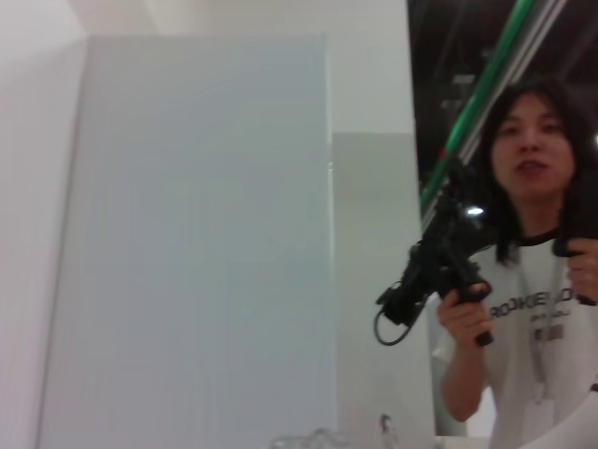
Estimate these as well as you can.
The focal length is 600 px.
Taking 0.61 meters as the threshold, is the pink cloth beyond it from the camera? Not in the image
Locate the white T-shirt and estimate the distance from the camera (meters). column 542, row 316, 1.0 meters
